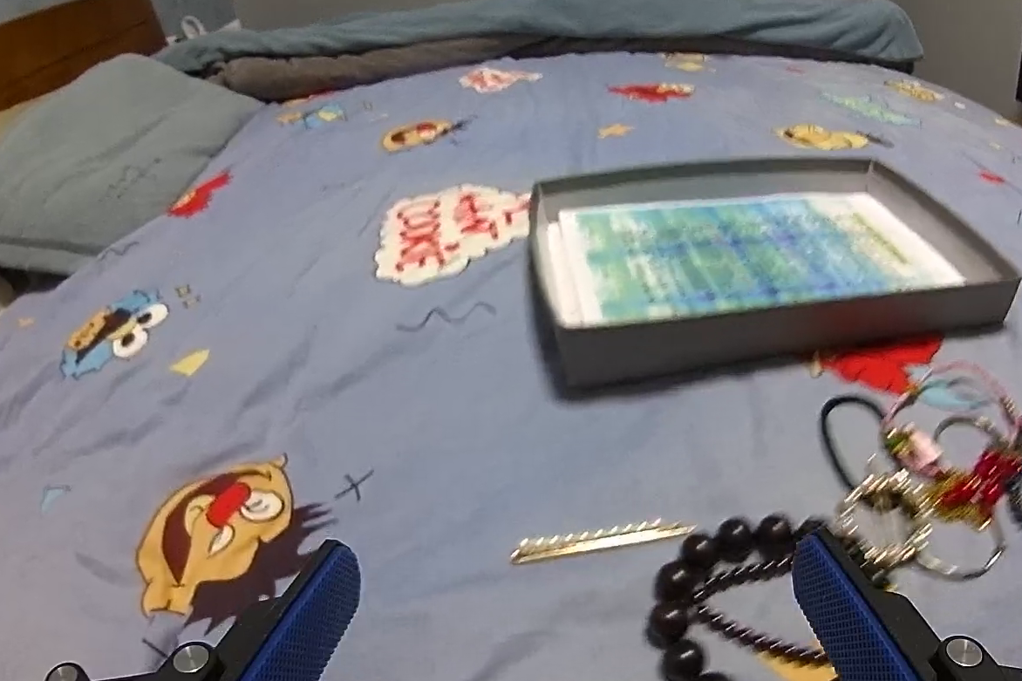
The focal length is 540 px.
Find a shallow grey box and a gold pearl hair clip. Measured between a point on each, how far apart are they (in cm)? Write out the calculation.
Shallow grey box: pixel (786, 331), depth ≈ 24.9 cm
Gold pearl hair clip: pixel (603, 541), depth ≈ 19.6 cm
Offset in the image plane ≈ 12.7 cm
Depth offset = 24.9 − 19.6 = 5.3 cm
Distance = √(offset in the image plane² + depth offset²) = √(12.7² + 5.3²) = 13.8 cm
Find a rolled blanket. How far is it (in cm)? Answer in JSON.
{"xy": [577, 26], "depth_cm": 95.2}
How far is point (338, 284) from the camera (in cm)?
34.5
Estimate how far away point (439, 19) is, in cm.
91.5
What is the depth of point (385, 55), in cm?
90.8
